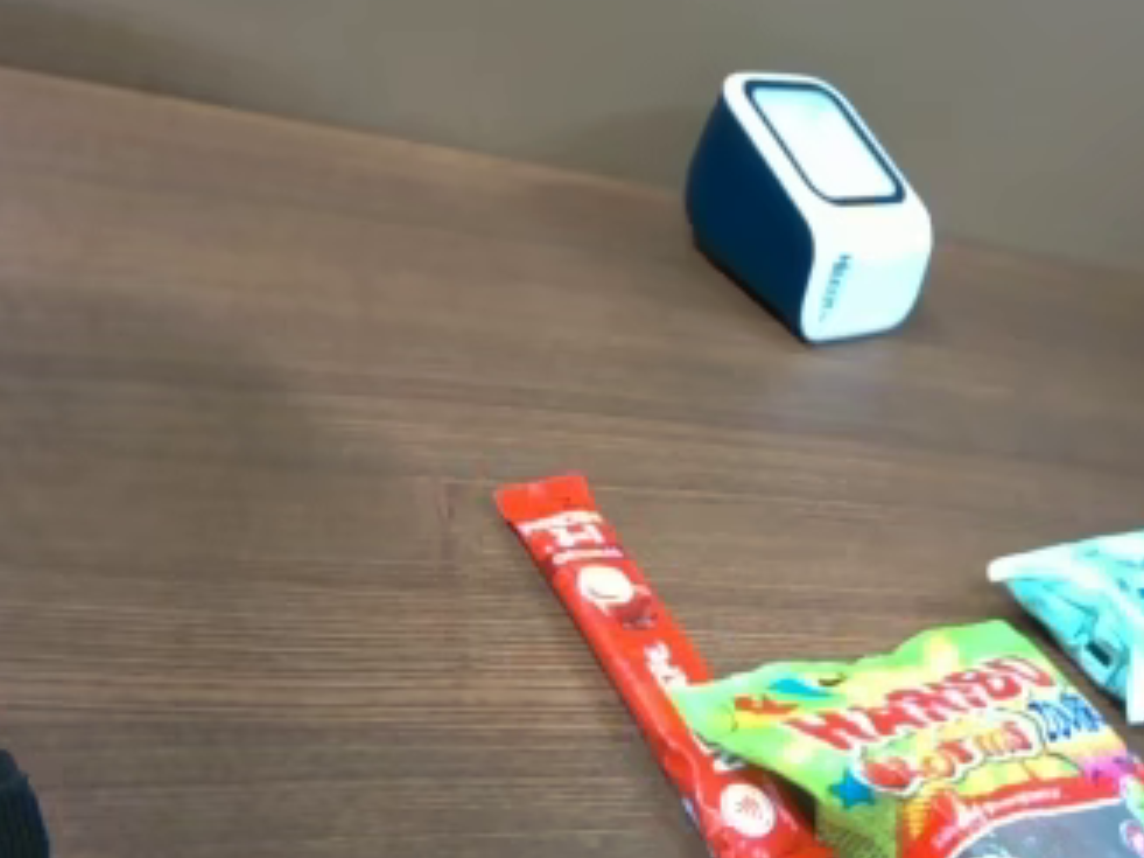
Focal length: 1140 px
Set the gripper width for the white-and-blue barcode scanner: how wide is it (cm)?
Answer:
13.7 cm
Depth estimate for the white-and-blue barcode scanner, please. Answer in cm.
Answer:
51.9 cm
